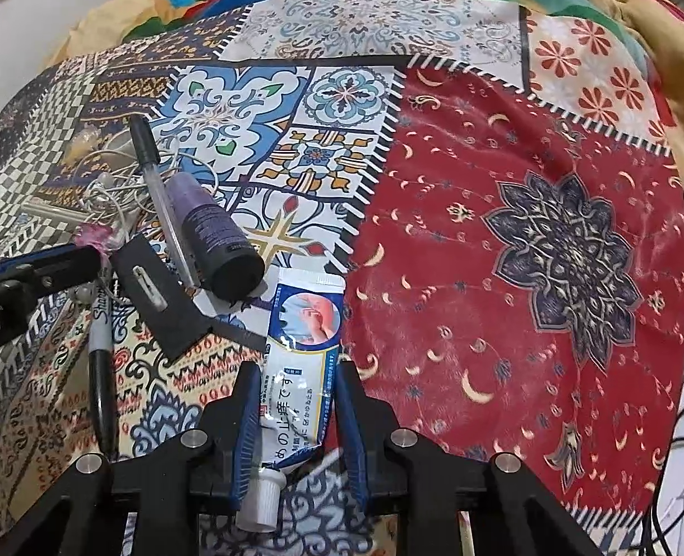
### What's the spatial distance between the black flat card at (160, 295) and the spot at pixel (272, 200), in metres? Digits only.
0.078

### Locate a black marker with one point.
(99, 359)

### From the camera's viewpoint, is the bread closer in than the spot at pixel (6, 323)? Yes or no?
Not in the image.

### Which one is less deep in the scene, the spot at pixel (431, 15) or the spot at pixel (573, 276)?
spot at pixel (573, 276)

